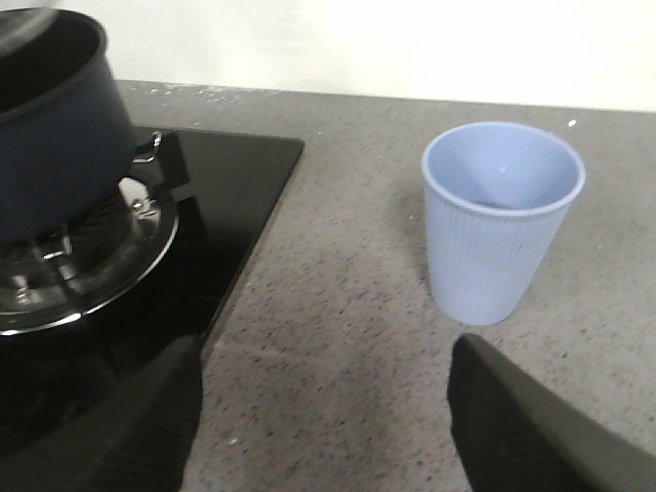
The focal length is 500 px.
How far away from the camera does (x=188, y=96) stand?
0.561m

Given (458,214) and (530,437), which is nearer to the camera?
(530,437)

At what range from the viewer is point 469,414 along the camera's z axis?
0.102 meters

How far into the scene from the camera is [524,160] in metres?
0.287

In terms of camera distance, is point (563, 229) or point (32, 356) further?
point (563, 229)

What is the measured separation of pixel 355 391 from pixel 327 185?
0.198 m

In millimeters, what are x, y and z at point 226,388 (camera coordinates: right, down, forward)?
(-59, 93, 303)

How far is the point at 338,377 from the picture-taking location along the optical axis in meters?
0.303

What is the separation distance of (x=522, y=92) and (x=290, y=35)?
0.781 ft

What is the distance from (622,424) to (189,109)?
1.546 feet

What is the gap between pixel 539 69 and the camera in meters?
0.481

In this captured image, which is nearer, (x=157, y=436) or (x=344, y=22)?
(x=157, y=436)

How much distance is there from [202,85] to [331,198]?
0.252 meters

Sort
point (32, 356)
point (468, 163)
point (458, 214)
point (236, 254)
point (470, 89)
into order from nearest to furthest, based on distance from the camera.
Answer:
point (458, 214) < point (468, 163) < point (32, 356) < point (236, 254) < point (470, 89)

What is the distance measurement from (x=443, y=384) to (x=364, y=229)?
0.466ft

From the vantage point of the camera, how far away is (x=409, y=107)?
520 mm

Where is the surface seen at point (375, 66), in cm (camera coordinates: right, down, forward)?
(5.2, -17.2, 51.7)

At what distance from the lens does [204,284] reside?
0.355m

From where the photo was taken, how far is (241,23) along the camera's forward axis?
51.6cm

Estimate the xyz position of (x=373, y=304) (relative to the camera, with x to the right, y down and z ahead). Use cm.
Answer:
(3.3, 4.8, 34.1)

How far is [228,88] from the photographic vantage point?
0.569 m

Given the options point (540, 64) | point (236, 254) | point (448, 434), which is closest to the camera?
point (448, 434)

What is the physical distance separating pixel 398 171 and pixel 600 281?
0.181m
